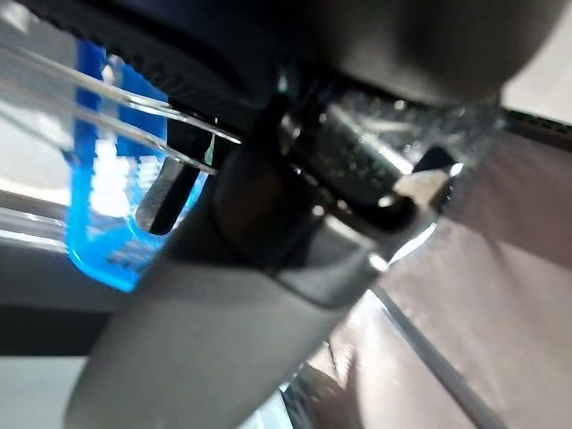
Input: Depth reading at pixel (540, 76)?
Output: 416 mm.
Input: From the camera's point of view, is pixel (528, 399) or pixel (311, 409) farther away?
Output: Pixel (311, 409).
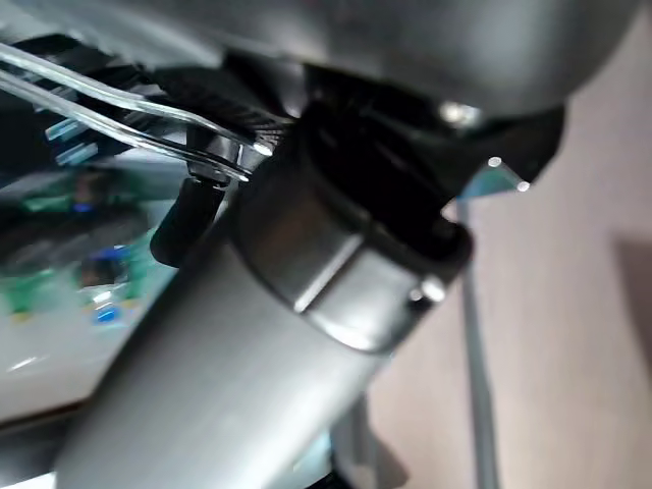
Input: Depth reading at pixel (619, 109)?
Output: 513 mm.
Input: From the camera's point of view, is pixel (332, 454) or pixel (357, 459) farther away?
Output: Pixel (357, 459).
